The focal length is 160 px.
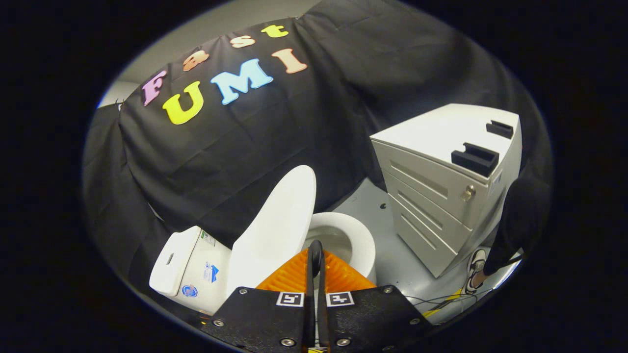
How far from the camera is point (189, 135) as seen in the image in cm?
73.7

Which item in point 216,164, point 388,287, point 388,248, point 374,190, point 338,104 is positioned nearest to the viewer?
point 388,287

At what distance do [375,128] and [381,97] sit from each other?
0.289 metres

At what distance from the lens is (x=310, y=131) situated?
1034mm

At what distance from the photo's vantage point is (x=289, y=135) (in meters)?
0.991

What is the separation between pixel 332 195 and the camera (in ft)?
4.149

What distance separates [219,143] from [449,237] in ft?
3.843

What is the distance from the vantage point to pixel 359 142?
120.3cm

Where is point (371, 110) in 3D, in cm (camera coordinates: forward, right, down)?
(95.0, 36.5, -57.0)

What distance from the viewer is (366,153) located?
4.086 feet

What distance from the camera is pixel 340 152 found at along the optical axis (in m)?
1.177

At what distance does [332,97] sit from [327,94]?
47 mm

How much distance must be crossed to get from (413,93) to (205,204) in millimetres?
1481

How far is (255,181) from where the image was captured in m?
0.987

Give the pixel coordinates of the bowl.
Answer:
(353, 235)

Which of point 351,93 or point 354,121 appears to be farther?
point 354,121

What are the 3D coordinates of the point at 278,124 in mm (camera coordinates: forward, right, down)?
(943, -253, -425)

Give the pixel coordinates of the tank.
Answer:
(191, 264)

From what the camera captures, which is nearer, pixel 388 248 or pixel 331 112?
pixel 388 248
